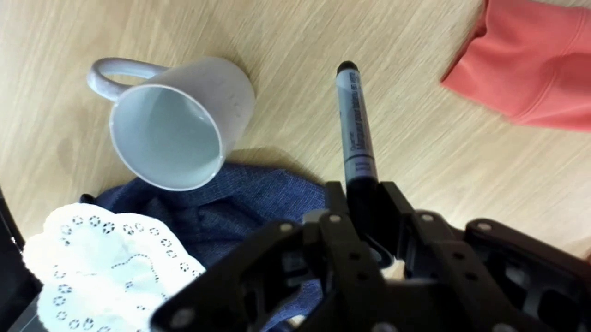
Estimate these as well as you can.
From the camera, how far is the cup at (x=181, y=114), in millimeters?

344 mm

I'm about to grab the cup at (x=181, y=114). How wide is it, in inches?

4.4 in

